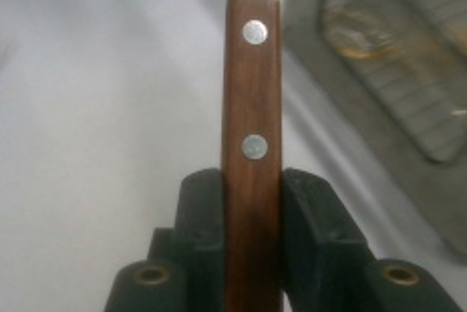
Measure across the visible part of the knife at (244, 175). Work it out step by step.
Real size ~ 1.2 cm
Edges: (222, 175), (280, 175)
Apparent size = 280 - 222 = 58 px
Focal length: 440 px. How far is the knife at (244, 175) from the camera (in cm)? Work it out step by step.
Distance = focal length * real size / apparent size = 440 * 1.2 / 58 = 9.1 cm
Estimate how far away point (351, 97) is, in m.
0.196
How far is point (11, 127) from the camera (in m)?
0.217
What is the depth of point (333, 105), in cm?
21.4
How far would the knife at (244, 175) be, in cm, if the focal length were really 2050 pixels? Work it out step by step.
Distance = focal length * real size / apparent size = 2050 * 1.2 / 58 = 42.4 cm
